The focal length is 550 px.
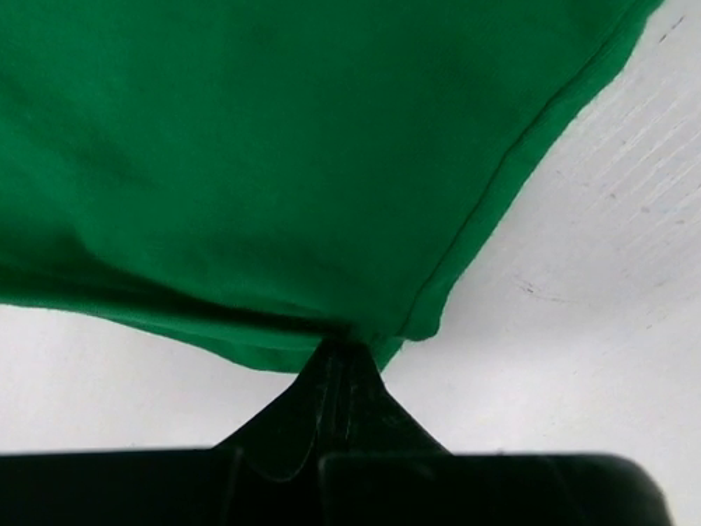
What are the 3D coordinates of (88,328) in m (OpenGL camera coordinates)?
(-0.077, -0.019, -0.162)

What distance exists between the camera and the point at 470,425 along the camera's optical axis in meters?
0.171

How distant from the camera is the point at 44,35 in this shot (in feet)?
0.353

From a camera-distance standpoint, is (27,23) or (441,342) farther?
(441,342)

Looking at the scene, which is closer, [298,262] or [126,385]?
[298,262]

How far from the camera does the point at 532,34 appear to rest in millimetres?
95

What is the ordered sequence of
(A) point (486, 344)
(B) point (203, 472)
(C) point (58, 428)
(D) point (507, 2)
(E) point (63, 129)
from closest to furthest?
(B) point (203, 472)
(D) point (507, 2)
(E) point (63, 129)
(A) point (486, 344)
(C) point (58, 428)

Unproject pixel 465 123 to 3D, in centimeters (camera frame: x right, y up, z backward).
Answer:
(2.3, 2.7, -10.7)

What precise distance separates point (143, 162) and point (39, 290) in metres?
0.055

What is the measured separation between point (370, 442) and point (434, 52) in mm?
69

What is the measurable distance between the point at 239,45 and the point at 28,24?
40 millimetres

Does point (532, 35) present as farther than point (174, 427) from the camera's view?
No

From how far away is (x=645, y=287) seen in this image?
128mm

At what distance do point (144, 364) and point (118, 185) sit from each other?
0.217 feet

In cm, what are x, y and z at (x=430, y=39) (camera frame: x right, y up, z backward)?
(1.4, 4.0, -9.9)

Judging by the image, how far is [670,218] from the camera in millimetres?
116

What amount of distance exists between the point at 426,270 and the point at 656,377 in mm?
75

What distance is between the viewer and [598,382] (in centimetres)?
15.1

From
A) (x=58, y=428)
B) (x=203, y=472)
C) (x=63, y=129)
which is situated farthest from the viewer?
(x=58, y=428)

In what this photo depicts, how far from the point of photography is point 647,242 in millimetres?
121

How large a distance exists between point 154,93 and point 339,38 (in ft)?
0.129

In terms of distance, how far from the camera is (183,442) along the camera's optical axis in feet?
0.642

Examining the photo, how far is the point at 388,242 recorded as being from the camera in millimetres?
128
